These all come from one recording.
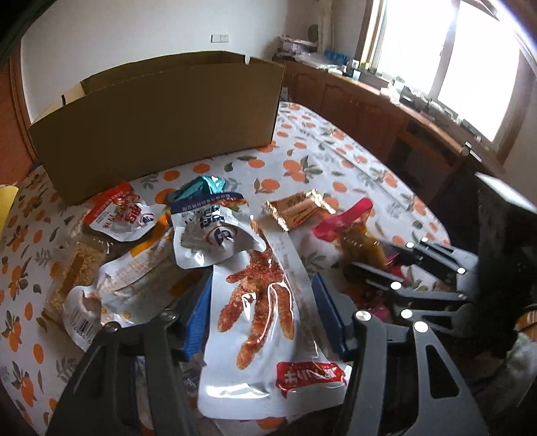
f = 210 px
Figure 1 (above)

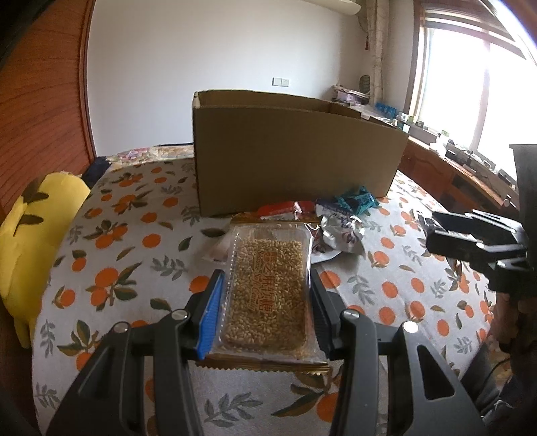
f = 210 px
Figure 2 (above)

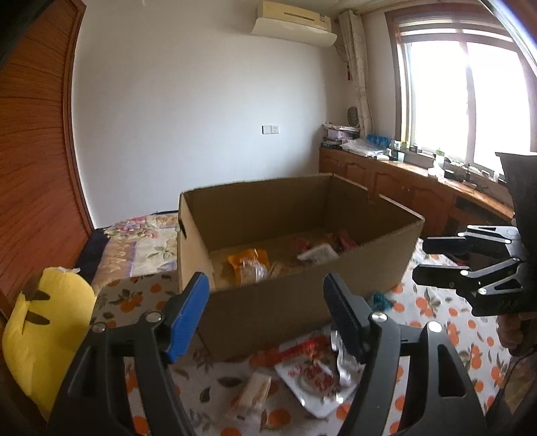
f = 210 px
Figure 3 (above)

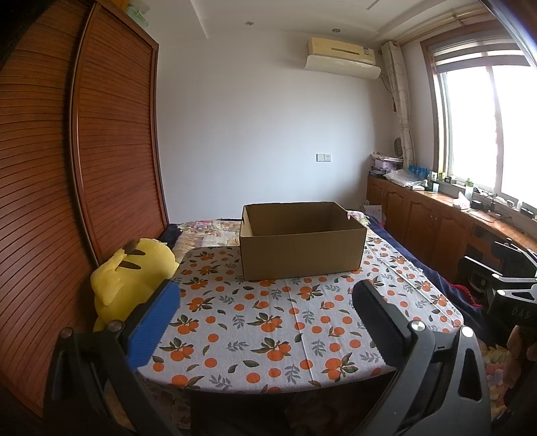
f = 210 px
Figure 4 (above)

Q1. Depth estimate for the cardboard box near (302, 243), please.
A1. Roughly 455mm

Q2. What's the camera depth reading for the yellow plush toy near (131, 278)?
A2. Roughly 559mm

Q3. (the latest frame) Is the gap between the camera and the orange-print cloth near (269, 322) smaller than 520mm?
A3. Yes

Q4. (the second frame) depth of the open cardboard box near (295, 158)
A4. Roughly 213mm

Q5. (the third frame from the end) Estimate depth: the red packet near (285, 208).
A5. Roughly 226mm

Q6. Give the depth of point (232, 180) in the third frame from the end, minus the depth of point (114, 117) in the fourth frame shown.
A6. -447mm

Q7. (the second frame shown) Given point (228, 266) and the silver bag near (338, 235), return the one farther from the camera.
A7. The silver bag near (338, 235)

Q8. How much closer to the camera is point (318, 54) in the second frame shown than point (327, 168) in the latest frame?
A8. 671mm

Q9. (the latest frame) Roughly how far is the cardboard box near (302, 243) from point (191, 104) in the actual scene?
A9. Roughly 2147mm

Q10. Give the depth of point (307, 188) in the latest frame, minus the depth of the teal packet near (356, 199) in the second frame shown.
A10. 2043mm

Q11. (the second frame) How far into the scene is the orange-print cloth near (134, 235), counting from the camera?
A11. Roughly 192mm

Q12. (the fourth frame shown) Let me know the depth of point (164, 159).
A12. Roughly 2077mm

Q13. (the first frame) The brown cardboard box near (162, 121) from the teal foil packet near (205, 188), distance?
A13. Roughly 94mm

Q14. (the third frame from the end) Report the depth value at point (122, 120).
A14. Roughly 1418mm

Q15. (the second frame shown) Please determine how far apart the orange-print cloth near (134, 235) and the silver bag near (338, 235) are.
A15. Roughly 220mm

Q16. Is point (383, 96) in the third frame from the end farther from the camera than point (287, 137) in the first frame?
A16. Yes

